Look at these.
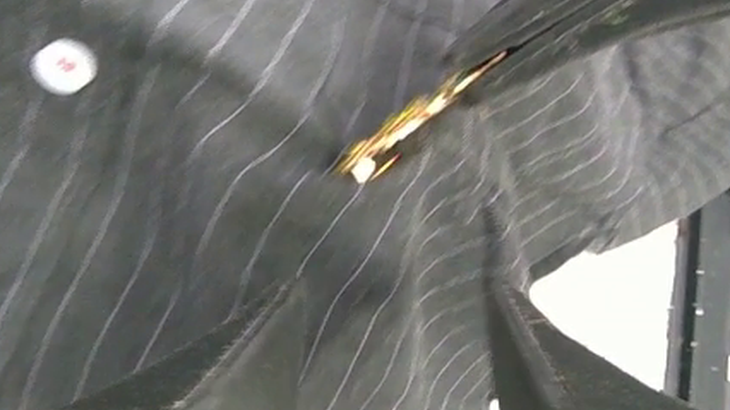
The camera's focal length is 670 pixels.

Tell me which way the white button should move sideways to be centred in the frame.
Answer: Right.
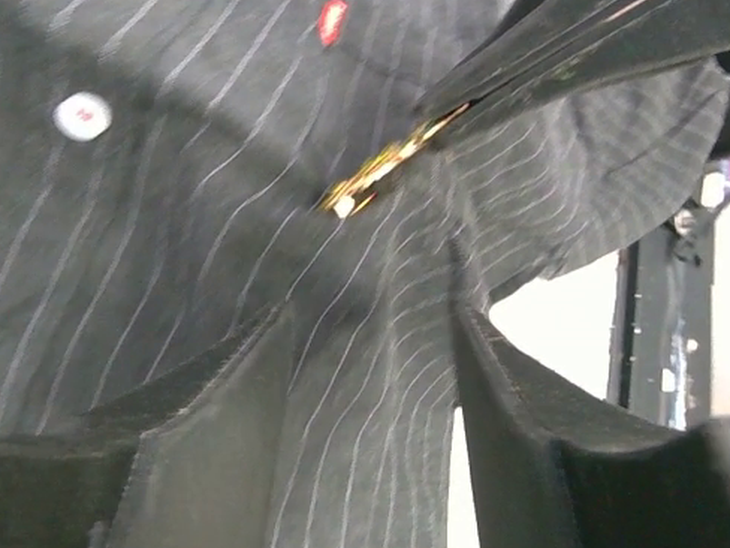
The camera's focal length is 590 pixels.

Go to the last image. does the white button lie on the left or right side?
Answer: Left.
